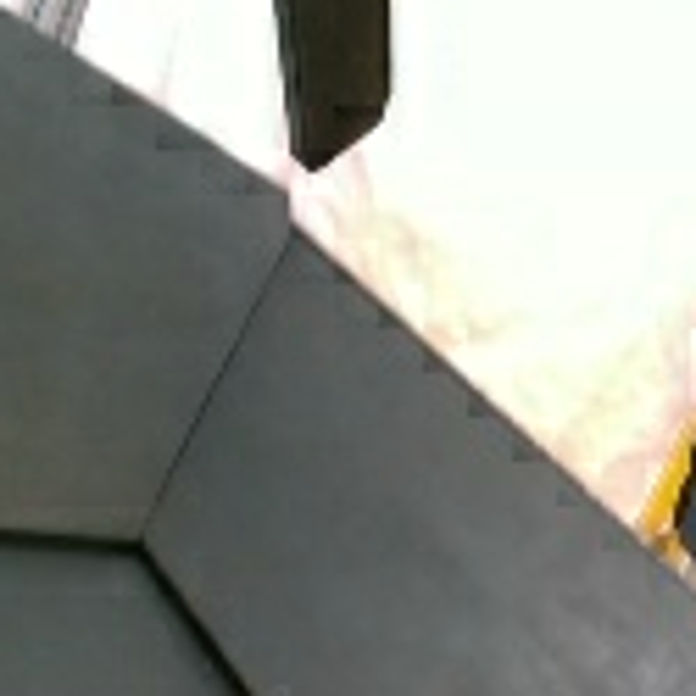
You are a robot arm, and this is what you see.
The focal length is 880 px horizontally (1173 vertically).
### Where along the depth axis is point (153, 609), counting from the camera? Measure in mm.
464 millimeters.

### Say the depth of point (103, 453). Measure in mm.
It's roughly 481 millimeters from the lens.

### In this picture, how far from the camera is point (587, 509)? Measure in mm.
About 483 millimeters.

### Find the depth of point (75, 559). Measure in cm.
Roughly 46.1 centimeters.

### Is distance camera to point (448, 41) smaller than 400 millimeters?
No

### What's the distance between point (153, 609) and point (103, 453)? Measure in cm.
roughly 6.9 centimeters

